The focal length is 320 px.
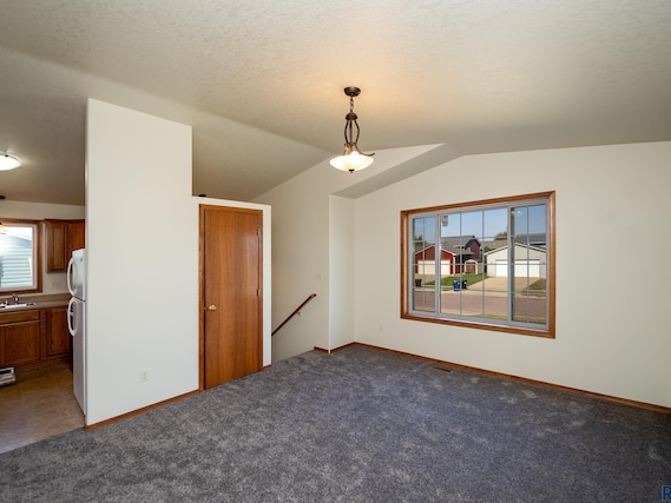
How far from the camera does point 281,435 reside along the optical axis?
2.73 m

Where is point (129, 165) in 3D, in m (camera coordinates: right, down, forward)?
(-1.95, -0.81, 3.04)

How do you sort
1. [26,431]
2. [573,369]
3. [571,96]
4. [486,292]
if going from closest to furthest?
1. [571,96]
2. [26,431]
3. [573,369]
4. [486,292]

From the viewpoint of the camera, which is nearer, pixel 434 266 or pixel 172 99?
pixel 172 99

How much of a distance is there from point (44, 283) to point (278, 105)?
4923 mm

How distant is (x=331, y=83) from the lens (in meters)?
2.46

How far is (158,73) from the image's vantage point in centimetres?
244

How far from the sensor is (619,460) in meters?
2.40

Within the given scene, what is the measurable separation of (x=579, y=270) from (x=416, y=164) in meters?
2.24

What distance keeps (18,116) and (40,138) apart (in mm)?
436

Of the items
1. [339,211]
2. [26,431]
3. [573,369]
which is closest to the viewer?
[26,431]

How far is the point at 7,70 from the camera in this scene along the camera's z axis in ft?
7.60

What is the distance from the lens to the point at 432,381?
12.8 ft

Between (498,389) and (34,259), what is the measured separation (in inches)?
269

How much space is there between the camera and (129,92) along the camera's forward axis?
9.01ft

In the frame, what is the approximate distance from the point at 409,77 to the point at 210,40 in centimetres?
134

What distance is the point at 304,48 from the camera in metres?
2.03

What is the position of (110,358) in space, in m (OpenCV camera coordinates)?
(-2.04, 0.97, 2.92)

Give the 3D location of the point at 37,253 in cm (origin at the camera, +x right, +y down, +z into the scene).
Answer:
(-468, 4, 504)

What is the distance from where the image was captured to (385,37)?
1863mm

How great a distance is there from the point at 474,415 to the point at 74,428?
3632 mm

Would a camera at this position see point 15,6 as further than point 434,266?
No

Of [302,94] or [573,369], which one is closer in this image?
[302,94]
